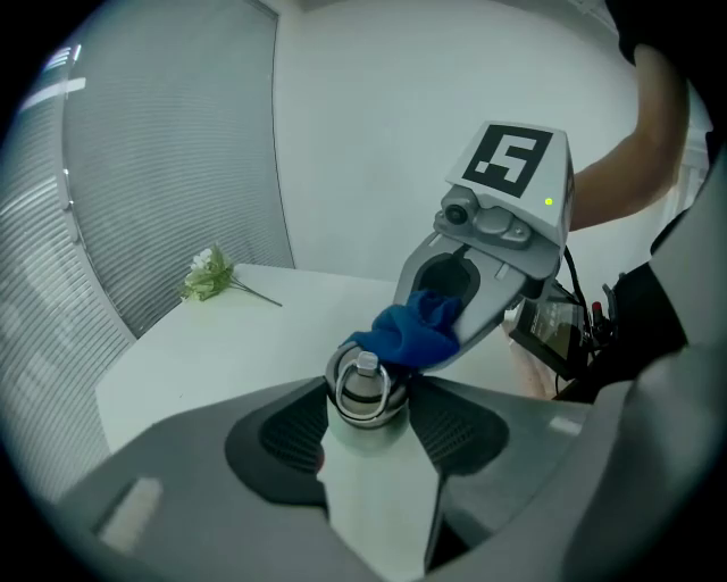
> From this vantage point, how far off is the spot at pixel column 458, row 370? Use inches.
8.6
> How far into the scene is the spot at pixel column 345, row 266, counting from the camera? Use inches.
44.2
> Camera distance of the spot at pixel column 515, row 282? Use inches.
3.5
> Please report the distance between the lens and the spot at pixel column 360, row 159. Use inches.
30.5
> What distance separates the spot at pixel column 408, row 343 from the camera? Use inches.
3.5
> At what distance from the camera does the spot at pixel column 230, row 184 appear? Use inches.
24.7
